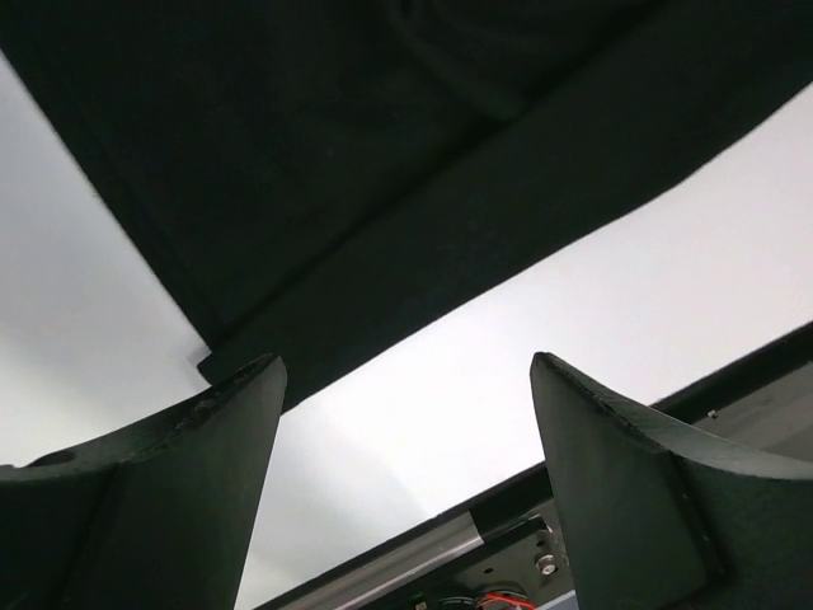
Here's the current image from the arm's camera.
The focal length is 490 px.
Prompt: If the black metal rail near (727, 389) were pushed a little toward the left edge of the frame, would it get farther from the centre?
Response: no

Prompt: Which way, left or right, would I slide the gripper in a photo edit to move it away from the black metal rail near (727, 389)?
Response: left

